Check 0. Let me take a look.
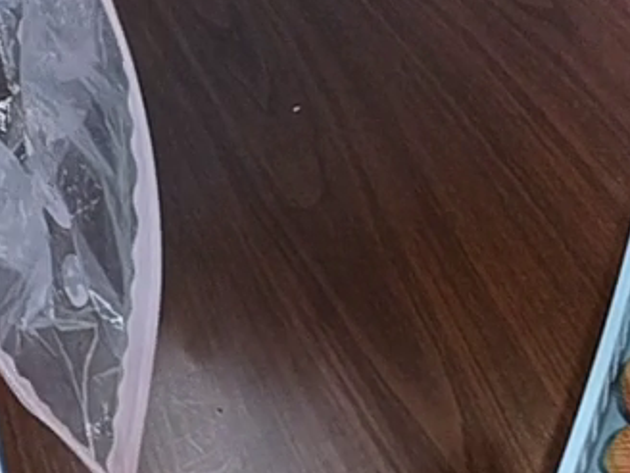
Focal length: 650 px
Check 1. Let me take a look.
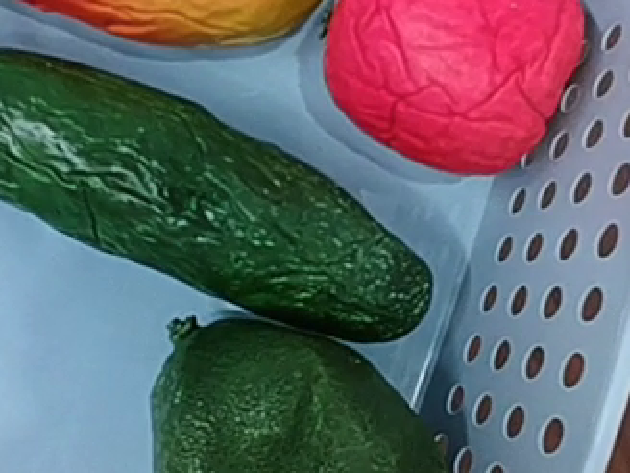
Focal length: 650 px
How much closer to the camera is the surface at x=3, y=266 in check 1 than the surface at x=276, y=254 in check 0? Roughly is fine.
21 centimetres

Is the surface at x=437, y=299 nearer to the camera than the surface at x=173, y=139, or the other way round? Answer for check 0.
the surface at x=437, y=299

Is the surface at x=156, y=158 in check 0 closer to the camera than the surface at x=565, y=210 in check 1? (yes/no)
no

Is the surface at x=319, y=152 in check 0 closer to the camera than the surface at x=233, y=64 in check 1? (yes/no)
no

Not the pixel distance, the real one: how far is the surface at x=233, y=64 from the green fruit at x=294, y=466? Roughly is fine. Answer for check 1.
12 centimetres

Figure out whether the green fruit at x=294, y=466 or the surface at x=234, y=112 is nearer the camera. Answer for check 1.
the green fruit at x=294, y=466

